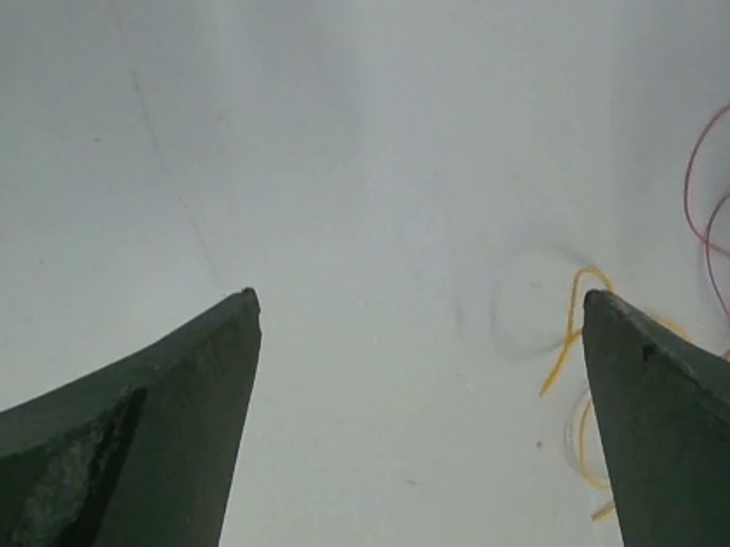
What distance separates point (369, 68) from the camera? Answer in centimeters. Point (369, 68) sits about 25.4 centimeters away.
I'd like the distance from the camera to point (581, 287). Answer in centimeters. About 32.2 centimeters from the camera.
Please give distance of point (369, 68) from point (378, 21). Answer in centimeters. It's about 1.8 centimeters.
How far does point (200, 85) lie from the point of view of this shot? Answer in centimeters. Around 23.6 centimeters.
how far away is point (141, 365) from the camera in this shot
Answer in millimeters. It's 105 millimeters away.
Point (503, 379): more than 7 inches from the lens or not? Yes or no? yes
